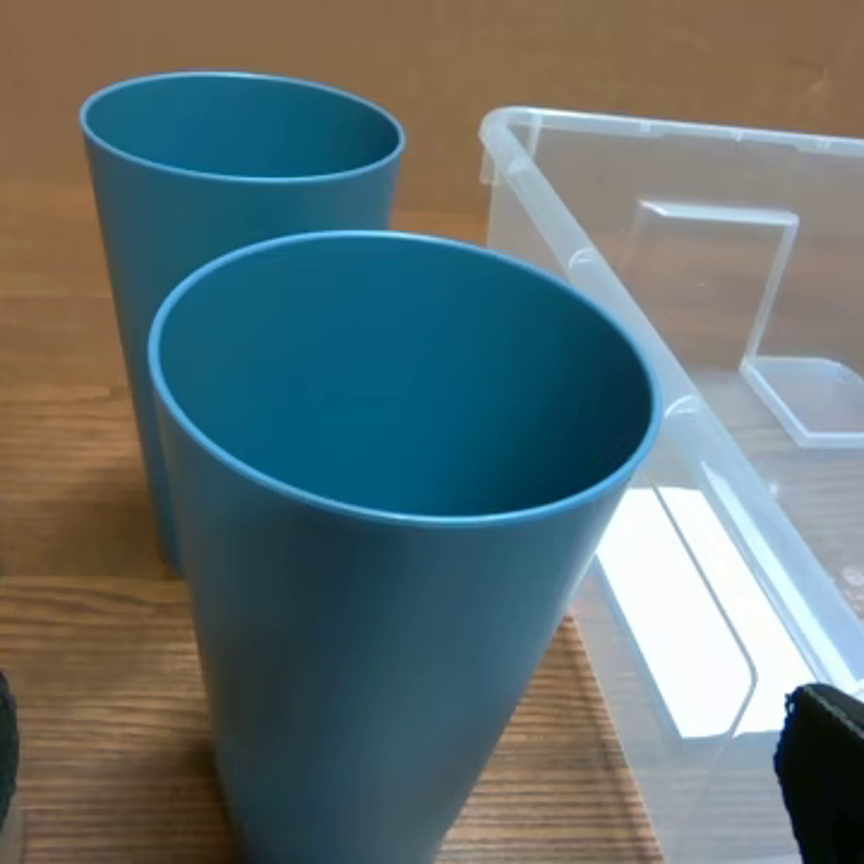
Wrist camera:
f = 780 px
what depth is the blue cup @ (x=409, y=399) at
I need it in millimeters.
199

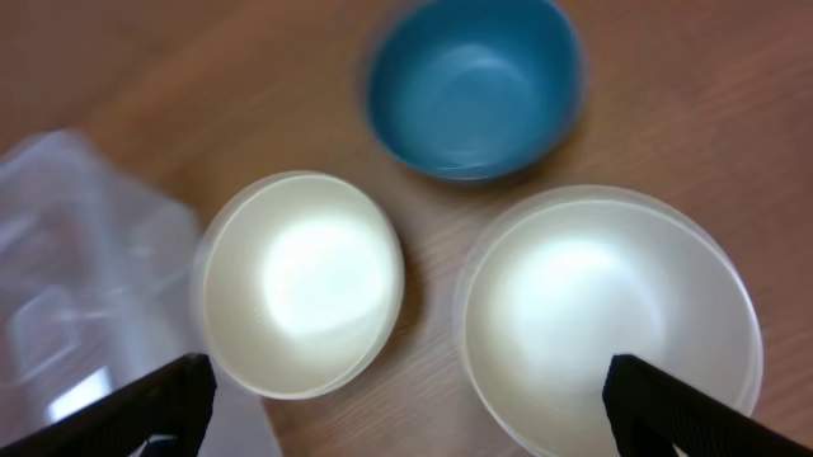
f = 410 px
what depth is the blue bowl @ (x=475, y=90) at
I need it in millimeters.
371

